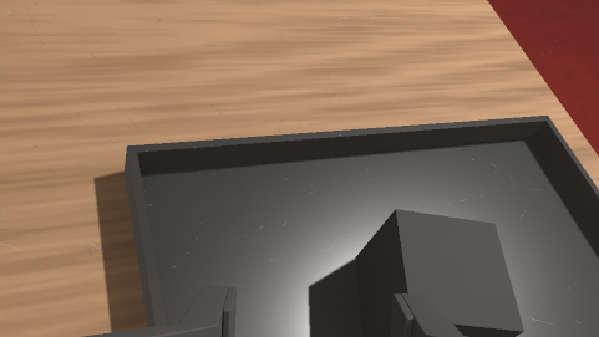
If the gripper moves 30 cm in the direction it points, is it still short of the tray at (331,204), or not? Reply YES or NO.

NO

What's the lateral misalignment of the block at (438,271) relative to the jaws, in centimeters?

4.8 cm to the right

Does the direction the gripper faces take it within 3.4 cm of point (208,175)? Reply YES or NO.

NO

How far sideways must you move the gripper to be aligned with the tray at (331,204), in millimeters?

15 mm to the right

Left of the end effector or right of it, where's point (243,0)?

Left

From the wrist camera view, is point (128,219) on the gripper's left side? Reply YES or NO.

YES

